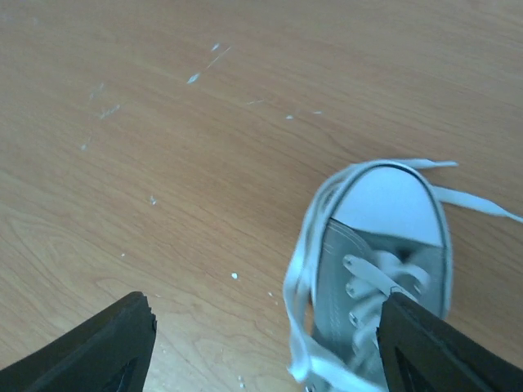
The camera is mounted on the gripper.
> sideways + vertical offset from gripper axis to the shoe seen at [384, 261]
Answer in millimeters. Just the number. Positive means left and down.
[-72, 49]
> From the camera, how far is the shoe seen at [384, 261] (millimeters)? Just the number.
195
